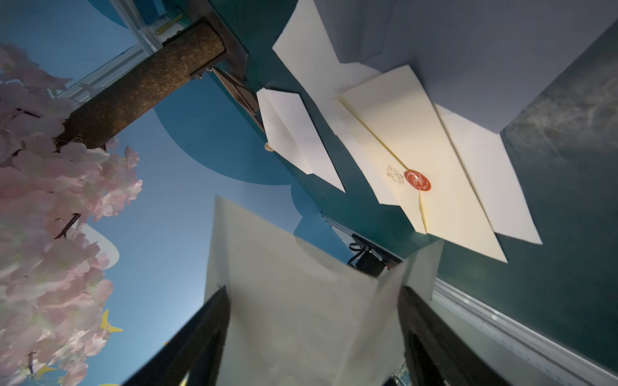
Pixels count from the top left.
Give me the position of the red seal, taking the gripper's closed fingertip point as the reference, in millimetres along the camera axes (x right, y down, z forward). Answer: (117, -51, 140)
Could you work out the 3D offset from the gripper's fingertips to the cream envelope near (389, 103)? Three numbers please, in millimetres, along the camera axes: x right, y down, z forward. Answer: (69, -113, 93)
